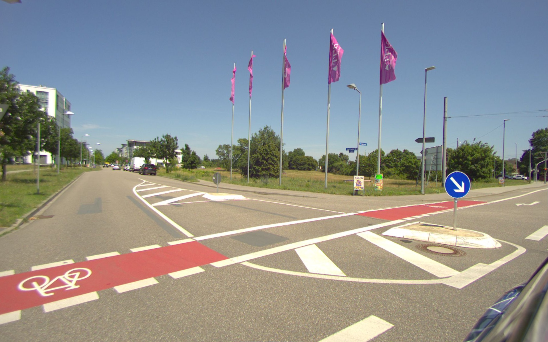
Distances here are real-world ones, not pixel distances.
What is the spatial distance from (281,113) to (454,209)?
15.1 metres

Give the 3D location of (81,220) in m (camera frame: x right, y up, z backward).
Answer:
(-5.32, -1.43, -7.98)

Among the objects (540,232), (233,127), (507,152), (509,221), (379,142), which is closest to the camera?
(540,232)

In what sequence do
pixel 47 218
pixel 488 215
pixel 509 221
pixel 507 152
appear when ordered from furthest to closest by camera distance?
pixel 507 152
pixel 488 215
pixel 509 221
pixel 47 218

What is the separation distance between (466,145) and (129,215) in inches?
3456

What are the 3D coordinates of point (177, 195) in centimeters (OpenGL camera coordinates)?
(-472, -135, -1436)

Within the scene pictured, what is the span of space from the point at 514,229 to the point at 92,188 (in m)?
20.4

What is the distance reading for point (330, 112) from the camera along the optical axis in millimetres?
22091

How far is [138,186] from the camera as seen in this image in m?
19.5

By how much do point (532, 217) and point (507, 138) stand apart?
36.8m

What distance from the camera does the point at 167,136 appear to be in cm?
4076

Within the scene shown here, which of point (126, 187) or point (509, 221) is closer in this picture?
point (509, 221)

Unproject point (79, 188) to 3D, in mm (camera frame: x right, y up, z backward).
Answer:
(-11791, -1234, -17498)

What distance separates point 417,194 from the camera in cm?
1872

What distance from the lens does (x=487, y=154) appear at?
69.7 m

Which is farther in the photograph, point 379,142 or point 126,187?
point 379,142

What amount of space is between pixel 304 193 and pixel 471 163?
72.6 metres

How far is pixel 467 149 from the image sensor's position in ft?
241

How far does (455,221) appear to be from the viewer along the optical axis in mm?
8558

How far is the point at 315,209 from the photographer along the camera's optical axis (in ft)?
35.2

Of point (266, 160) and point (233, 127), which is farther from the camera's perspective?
point (266, 160)

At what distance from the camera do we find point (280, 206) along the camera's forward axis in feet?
36.3

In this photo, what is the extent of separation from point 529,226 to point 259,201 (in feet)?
30.2
